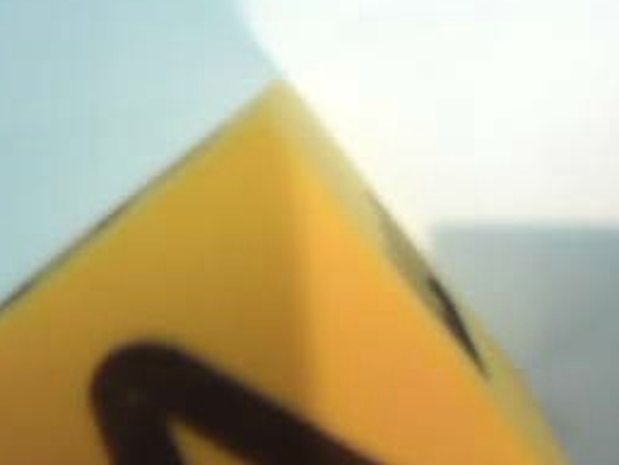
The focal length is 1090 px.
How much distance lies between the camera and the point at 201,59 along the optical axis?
0.139 m

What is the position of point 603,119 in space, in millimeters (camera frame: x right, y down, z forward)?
(37, -14, 135)

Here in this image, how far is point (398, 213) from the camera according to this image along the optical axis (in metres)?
0.141

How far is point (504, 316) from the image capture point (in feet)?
0.471

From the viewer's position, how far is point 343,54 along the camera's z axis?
13.7cm

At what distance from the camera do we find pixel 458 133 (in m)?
0.138

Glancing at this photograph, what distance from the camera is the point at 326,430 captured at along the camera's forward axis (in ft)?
0.284

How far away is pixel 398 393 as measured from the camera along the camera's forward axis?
0.280ft

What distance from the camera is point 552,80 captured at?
0.441 feet

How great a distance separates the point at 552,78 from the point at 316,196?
6.1 cm

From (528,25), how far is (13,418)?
0.255 feet

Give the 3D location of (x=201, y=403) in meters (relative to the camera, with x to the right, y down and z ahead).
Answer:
(-0.008, 0.013, 0.087)

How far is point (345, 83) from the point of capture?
13.8cm

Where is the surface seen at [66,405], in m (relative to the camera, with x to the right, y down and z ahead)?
(-0.019, 0.014, 0.088)

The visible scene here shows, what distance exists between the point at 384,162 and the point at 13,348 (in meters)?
0.064
